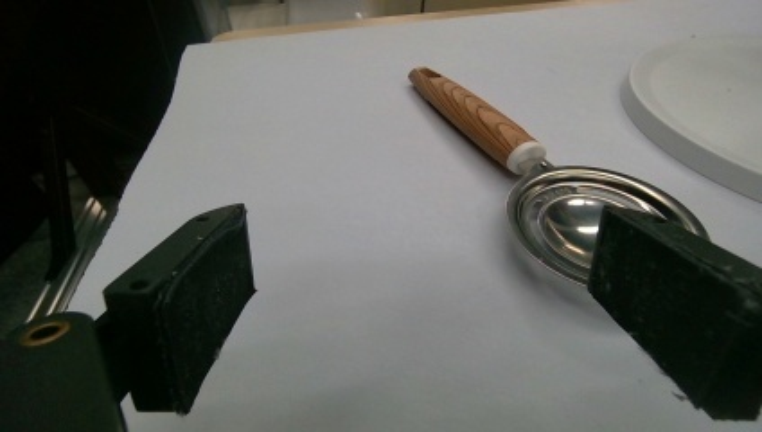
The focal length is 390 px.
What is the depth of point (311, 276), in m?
0.158
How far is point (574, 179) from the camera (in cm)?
17.3
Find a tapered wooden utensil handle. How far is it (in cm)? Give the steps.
Position in the image: (493, 130)
Opposite edges: (462, 132), (486, 103)
Size in the image = √((486 − 462)² + (132 − 103)²) = 38 px
Actual size ≈ 2.0 cm
Distance from the camera = focal length × actual size ÷ size in the image = 390 × 2.0 ÷ 38 = 20.5 cm
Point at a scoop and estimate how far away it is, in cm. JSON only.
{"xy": [559, 197], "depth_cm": 16.5}
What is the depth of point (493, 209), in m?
0.182
